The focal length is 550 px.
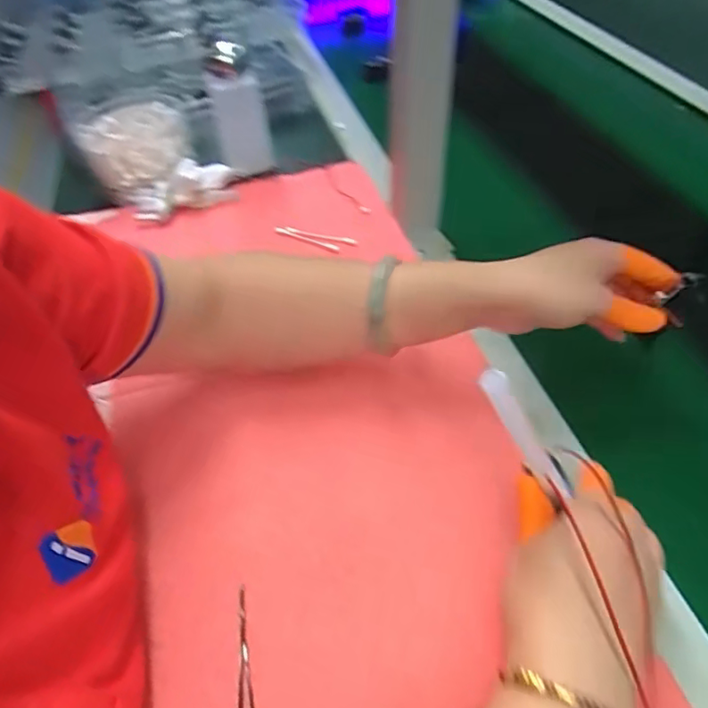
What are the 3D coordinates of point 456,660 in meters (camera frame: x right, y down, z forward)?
(0.055, 0.163, 0.292)

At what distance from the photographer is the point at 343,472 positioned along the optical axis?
0.38m

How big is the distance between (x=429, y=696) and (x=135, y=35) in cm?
84.2

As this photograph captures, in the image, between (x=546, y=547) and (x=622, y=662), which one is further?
(x=546, y=547)

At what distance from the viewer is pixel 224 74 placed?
22.91 inches

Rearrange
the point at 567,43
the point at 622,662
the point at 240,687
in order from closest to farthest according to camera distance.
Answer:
the point at 622,662 < the point at 240,687 < the point at 567,43

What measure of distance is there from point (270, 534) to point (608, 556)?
0.643 feet

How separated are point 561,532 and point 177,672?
219mm

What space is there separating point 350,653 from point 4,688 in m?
0.17

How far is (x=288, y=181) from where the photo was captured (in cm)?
60.3

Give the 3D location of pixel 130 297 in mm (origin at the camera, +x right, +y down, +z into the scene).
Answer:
(-125, -32, 307)

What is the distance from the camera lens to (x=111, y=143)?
59.7 cm

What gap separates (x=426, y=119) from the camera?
69.9 cm

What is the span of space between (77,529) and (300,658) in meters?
0.14

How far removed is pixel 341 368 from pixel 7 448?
0.23m

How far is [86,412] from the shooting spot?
0.28 meters

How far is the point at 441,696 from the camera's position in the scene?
0.28 m

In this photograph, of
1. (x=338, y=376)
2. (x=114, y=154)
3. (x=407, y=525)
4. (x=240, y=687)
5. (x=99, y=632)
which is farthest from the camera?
(x=114, y=154)

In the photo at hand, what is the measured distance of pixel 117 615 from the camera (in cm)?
27.6

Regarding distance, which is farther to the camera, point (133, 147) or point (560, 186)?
point (560, 186)

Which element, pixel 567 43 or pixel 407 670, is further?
pixel 567 43

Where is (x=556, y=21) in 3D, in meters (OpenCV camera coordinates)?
(0.341, -0.559, 0.923)

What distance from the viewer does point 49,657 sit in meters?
0.23
